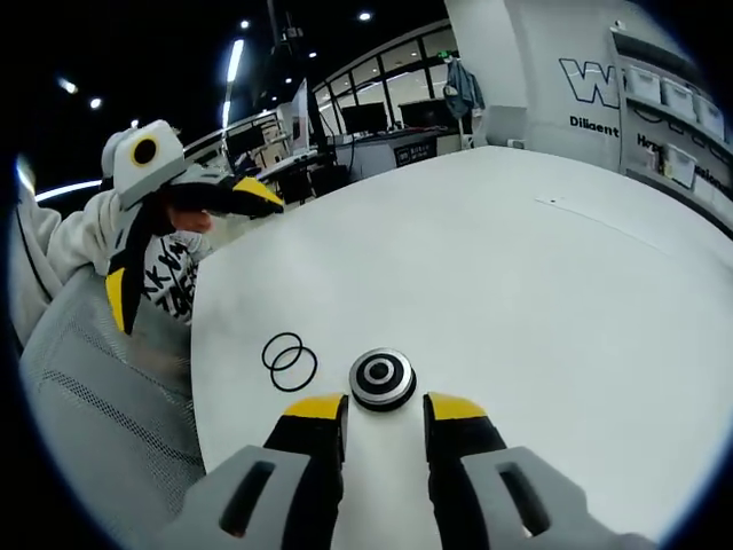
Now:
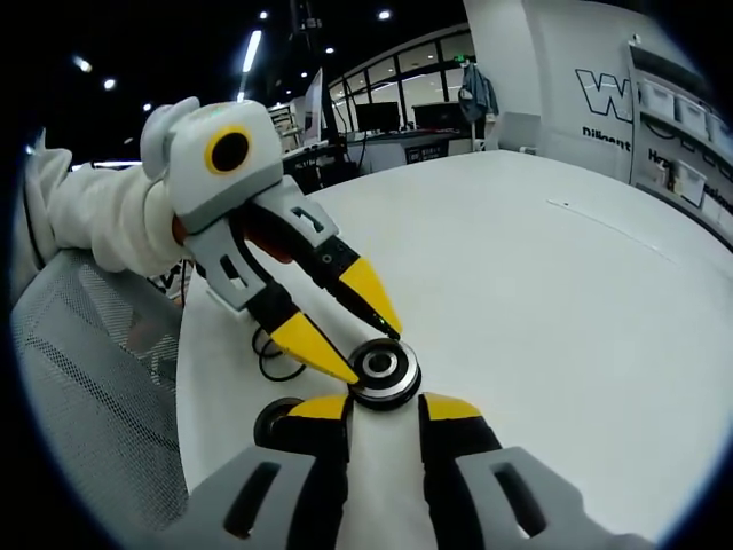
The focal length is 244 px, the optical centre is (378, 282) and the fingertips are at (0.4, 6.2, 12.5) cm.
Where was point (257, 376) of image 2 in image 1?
[270, 388]
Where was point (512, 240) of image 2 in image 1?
[502, 243]
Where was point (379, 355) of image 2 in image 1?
[378, 364]
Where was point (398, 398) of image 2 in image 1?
[396, 401]
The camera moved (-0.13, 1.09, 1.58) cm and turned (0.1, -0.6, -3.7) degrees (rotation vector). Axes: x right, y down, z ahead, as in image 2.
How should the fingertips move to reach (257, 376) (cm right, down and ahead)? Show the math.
Match in image 1: (270, 388)
Lens distortion: too large to triangulate
Estimated depth: about 15.1 cm
Right of the camera: about -8.8 cm
Down from the camera: about 6.8 cm
From the fingertips = (right, down, depth) - fingertips = (-8.8, 6.8, 15.1) - (0.4, 6.2, 12.5) = (-9.2, 0.6, 2.6) cm
Between the fingers? no
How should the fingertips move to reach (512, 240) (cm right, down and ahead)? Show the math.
Match in image 1: (502, 243)
Lens distortion: too large to triangulate
Estimated depth: about 24.4 cm
Right of the camera: about 15.2 cm
Down from the camera: about -4.8 cm
From the fingertips = (right, down, depth) - fingertips = (15.2, -4.8, 24.4) - (0.4, 6.2, 12.5) = (14.8, -11.0, 11.9) cm
Between the fingers? no
